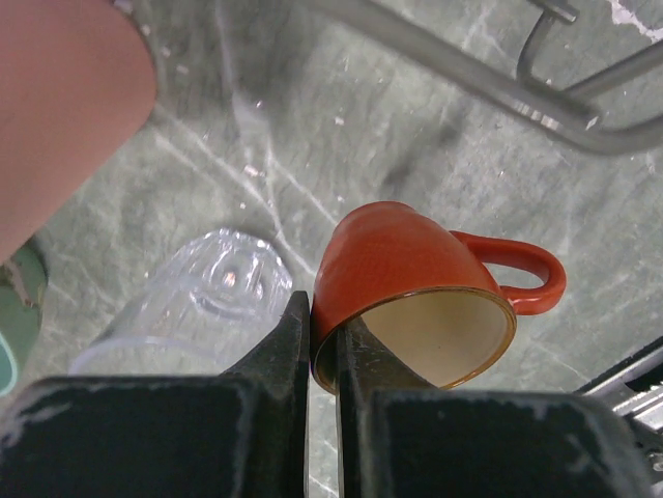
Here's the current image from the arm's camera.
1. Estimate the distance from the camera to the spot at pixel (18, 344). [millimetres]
Approximately 197 mm.
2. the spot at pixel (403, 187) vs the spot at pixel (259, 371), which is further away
The spot at pixel (403, 187).
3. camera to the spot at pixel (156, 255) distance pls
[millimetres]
Approximately 229 mm.
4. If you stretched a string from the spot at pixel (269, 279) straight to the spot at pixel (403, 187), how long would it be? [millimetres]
Approximately 92 mm.
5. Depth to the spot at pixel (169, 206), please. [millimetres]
Approximately 211 mm.
